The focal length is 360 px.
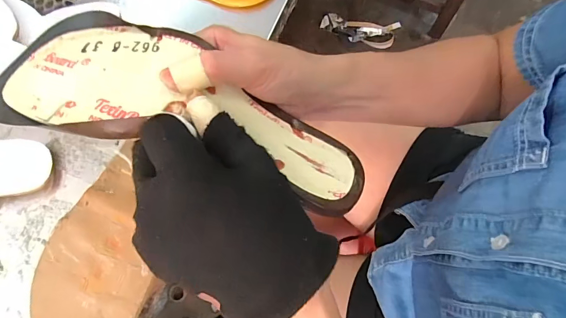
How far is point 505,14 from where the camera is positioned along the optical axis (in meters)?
1.235

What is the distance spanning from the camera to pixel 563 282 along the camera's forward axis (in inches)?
7.41

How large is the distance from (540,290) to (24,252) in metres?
0.402

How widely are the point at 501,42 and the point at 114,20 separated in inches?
12.31

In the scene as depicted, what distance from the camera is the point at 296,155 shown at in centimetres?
24.3

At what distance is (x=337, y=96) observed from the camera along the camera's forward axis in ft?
0.853

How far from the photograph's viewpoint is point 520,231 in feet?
0.697

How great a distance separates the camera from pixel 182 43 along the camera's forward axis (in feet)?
0.731

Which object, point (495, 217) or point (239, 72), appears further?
point (495, 217)

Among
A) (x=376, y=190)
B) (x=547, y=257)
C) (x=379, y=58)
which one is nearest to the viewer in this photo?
(x=547, y=257)

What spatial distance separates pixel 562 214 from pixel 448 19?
40.29 inches

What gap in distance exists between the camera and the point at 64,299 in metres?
0.327

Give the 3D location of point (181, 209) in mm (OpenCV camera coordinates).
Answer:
(-45, 22, 160)

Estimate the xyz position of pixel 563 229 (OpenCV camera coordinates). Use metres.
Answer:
(0.146, 0.036, 0.194)

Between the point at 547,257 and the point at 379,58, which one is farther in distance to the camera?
the point at 379,58

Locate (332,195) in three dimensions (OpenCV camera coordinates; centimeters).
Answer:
(3.2, 2.3, 24.3)

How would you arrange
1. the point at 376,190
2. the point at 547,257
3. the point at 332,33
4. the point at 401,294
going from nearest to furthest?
1. the point at 547,257
2. the point at 401,294
3. the point at 376,190
4. the point at 332,33

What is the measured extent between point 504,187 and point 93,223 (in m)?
0.340

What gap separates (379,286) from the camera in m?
0.411

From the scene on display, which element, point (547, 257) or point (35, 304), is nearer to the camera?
point (547, 257)

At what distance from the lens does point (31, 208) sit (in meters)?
0.350

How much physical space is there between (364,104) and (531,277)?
0.150 m

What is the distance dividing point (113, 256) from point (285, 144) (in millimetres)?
204
